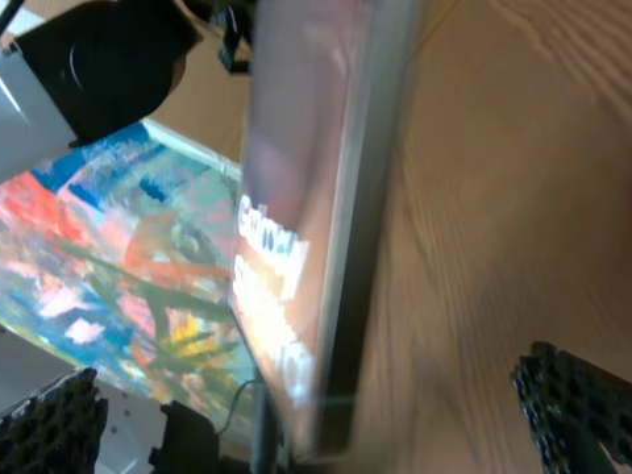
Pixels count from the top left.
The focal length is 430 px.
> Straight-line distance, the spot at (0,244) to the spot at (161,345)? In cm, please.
50.9
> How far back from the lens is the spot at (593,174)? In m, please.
0.299
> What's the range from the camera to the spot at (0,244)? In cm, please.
100.4
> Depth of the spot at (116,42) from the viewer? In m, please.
0.187
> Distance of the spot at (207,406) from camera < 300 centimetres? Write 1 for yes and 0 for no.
1
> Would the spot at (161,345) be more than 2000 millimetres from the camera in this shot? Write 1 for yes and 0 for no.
0
